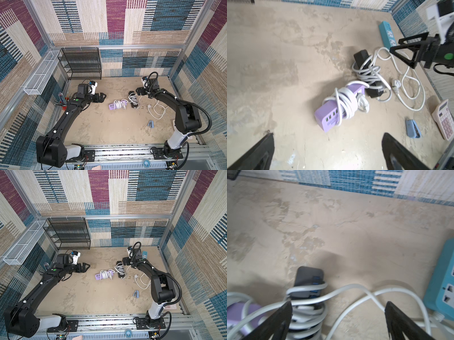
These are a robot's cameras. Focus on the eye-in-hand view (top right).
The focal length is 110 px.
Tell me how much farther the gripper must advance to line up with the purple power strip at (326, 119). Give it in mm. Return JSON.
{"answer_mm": 121}

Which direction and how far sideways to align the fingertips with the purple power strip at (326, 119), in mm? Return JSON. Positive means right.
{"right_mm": -5}

